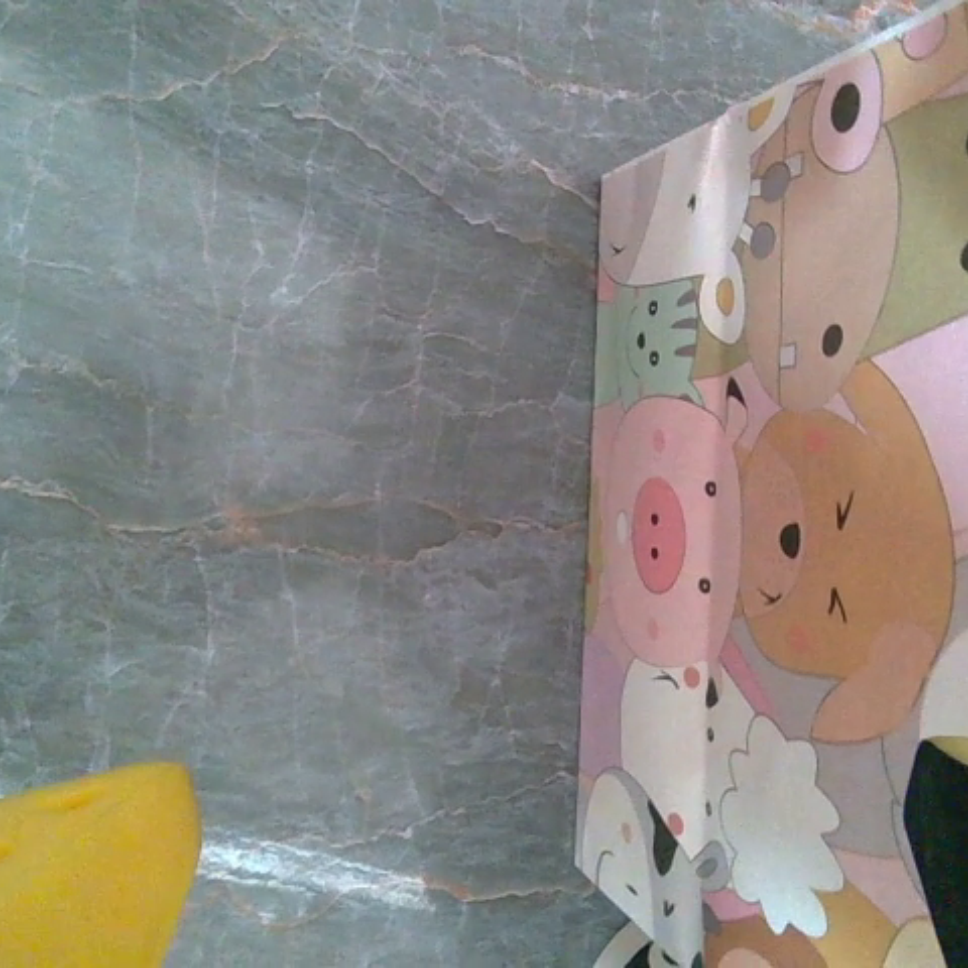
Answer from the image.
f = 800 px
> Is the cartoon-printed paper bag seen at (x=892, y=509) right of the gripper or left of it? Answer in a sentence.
The side of the gripper that the cartoon-printed paper bag seen at (x=892, y=509) is on is the right.
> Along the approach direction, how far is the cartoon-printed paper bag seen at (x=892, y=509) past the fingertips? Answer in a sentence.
Looking down the gripper's axis, the fingertips are behind the cartoon-printed paper bag seen at (x=892, y=509) by 5.2 centimetres.
